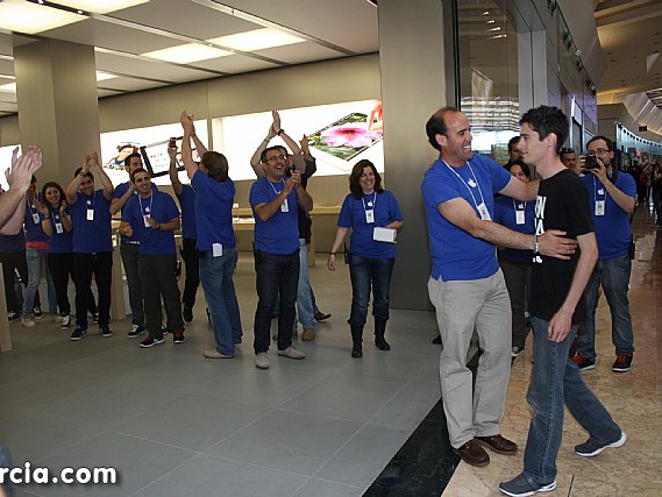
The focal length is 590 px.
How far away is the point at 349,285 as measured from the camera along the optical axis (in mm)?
8064

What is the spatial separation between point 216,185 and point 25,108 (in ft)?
17.9

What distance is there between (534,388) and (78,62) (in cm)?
826

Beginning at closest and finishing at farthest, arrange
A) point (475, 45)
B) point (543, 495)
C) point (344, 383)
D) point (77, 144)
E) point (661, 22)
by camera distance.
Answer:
point (543, 495) → point (344, 383) → point (475, 45) → point (77, 144) → point (661, 22)

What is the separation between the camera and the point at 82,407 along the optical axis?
376 cm

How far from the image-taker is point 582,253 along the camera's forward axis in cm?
224

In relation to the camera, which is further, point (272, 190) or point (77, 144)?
point (77, 144)

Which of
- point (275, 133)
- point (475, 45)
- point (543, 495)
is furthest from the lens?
point (475, 45)

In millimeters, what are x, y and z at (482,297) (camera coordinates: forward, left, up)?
(2762, -707, -228)

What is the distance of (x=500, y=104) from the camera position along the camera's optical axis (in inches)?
264

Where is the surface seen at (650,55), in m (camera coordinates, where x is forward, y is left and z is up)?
(17.73, -9.53, 5.76)

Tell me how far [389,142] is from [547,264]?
420 centimetres

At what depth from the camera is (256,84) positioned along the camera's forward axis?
1176 cm

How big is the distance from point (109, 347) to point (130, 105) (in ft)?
30.5

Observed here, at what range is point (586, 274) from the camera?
7.32 feet

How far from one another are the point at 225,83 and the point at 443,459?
10.6 metres

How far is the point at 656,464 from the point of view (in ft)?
8.78

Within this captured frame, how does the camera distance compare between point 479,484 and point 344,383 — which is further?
point 344,383

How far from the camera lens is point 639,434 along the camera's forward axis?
300 cm

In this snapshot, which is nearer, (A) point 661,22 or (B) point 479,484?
(B) point 479,484

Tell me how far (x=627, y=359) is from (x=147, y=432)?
313 centimetres

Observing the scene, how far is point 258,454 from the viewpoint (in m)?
2.95

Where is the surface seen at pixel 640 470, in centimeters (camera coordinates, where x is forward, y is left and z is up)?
(263, -137, -98)
